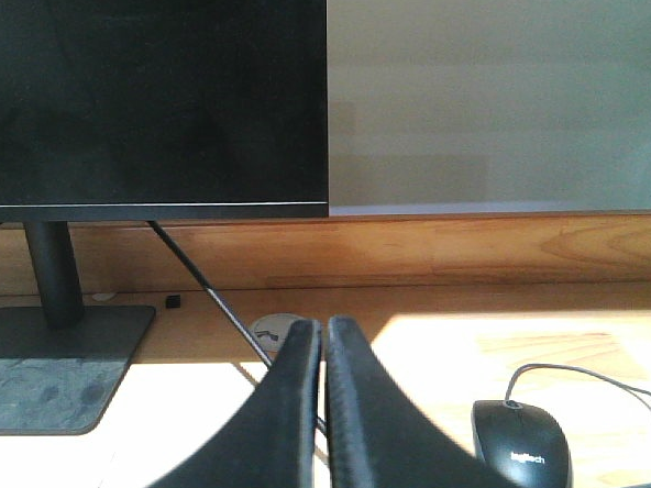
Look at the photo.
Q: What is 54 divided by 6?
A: 9
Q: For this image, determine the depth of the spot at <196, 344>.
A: About 0.532 meters.
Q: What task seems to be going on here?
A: No clear task is under way; the gripper is just pointed at a desk and isn't visibly holding anything.
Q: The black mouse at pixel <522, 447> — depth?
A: About 0.369 meters.
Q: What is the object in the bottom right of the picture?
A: A computer mouse
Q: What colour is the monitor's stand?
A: The monitor's stand is black.
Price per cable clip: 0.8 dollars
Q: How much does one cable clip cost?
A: 0.8 dollars
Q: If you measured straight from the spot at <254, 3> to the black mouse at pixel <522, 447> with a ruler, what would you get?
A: About 0.343 meters.
